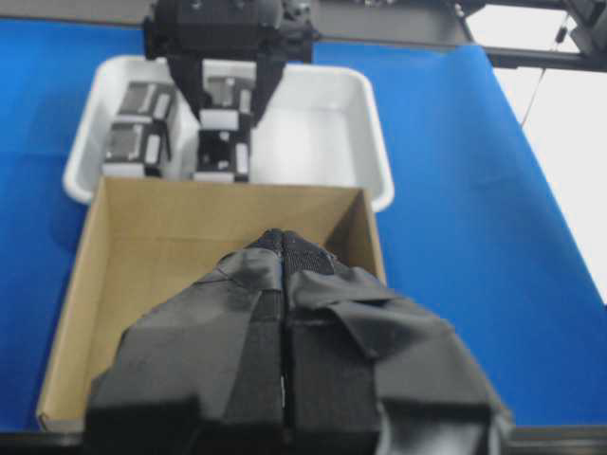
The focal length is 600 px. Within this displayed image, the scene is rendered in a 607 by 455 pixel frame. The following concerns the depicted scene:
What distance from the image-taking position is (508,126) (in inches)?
27.03

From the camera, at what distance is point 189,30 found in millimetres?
415

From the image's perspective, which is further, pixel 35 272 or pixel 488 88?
pixel 488 88

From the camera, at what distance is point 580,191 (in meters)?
0.72

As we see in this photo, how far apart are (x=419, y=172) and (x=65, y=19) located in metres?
0.48

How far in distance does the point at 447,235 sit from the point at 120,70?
0.38 meters

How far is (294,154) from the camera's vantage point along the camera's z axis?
0.62 meters

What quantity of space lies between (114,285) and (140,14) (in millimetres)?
429

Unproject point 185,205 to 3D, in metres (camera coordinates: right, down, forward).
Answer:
(-0.089, -0.016, 0.506)

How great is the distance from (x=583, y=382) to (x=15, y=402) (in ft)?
1.38

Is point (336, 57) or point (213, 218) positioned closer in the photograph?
point (213, 218)

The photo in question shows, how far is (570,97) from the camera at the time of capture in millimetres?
831

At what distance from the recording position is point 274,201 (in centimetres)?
50.9

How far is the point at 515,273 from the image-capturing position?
0.54 meters

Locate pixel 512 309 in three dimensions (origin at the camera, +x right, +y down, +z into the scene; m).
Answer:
(0.187, 0.073, 0.512)

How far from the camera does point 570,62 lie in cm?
83.2
